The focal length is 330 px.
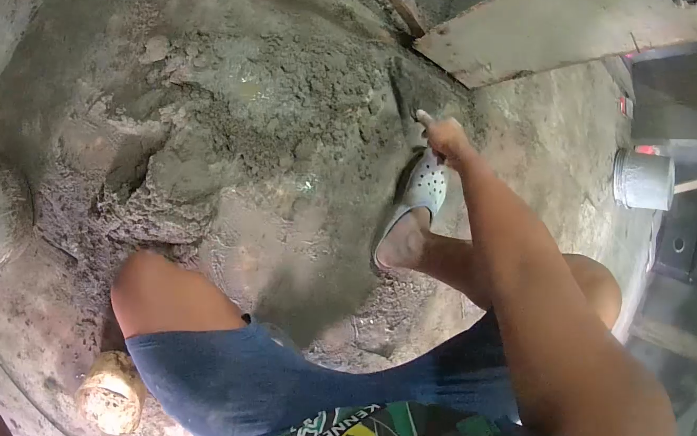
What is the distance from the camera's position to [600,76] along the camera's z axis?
1192mm

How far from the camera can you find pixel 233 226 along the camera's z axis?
63.4 centimetres

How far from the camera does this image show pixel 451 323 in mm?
945

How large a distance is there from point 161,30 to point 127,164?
287mm

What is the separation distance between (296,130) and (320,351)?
0.516 metres

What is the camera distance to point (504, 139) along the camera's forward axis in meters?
0.910

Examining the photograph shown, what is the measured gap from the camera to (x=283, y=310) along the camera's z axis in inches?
27.37

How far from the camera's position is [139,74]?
1.638 feet

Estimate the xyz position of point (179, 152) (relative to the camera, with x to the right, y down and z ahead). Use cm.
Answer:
(-29.1, -11.2, 50.1)

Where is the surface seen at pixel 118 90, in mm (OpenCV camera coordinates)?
(-455, -251, 493)

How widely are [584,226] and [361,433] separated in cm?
144.5

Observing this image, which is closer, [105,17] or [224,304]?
[224,304]

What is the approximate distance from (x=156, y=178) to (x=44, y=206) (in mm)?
344

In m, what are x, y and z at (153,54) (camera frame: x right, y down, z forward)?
(-0.383, -0.324, 0.501)

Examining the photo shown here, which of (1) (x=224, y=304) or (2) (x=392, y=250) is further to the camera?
(2) (x=392, y=250)

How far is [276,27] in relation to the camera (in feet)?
1.918

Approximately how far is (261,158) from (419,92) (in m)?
0.385

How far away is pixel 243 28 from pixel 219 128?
220mm

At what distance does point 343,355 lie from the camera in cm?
77.0

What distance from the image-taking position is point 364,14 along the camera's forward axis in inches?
26.86
